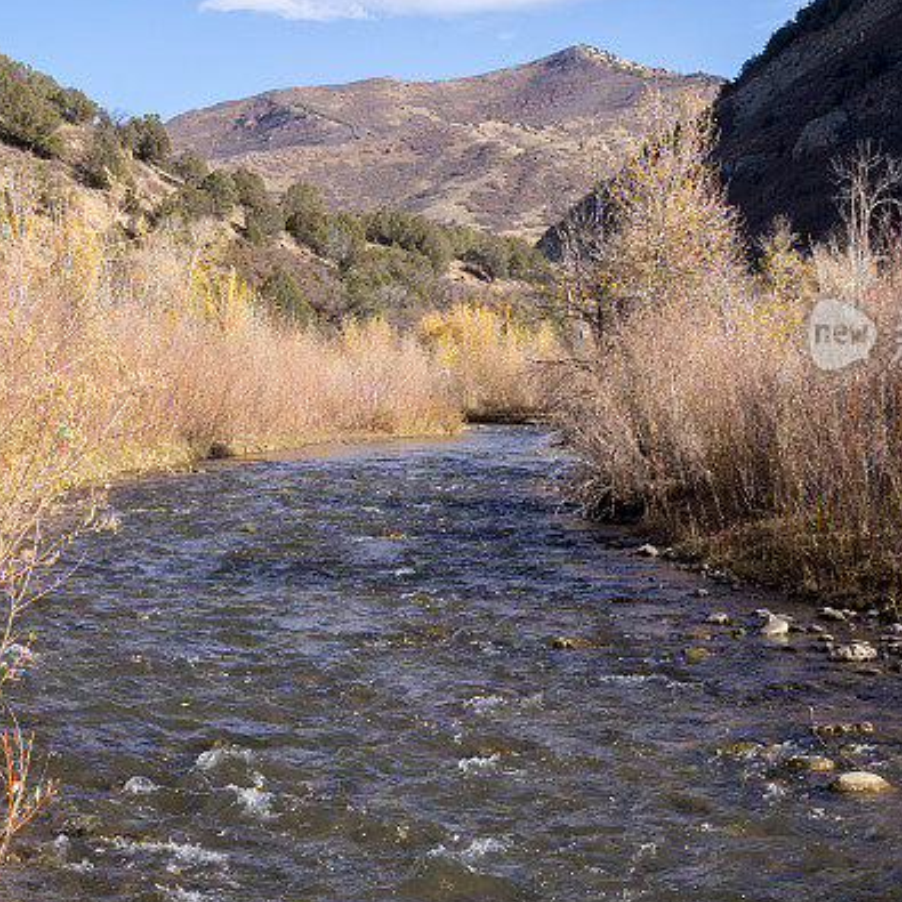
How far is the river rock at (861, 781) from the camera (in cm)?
618.4
